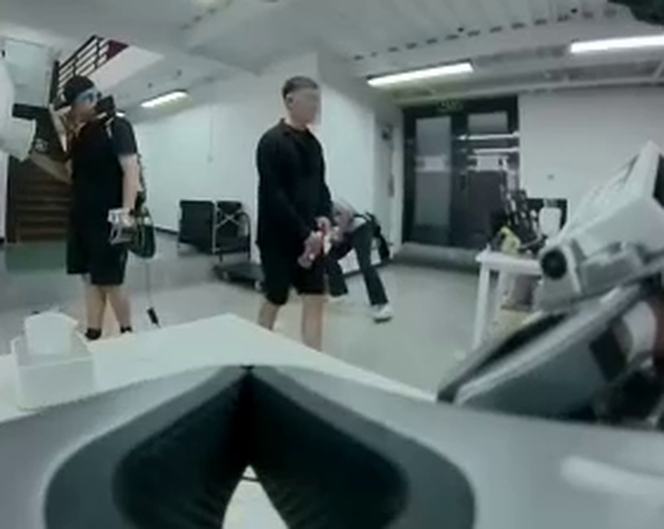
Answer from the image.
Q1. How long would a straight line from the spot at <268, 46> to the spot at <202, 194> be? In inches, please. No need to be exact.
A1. A string stretched from the spot at <268, 46> to the spot at <202, 194> would measure 95 inches.

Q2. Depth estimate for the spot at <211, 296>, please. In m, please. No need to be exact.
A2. The camera is separated from the spot at <211, 296> by 3.54 metres.

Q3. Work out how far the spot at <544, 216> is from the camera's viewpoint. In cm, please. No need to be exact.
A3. The range from the camera to the spot at <544, 216> is 266 centimetres.

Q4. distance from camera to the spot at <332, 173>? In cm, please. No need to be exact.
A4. From the viewpoint of this photo, the spot at <332, 173> is 421 centimetres away.

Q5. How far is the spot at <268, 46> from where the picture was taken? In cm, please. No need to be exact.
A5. The depth of the spot at <268, 46> is 358 centimetres.

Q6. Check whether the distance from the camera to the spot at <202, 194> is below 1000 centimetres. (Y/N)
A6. Y

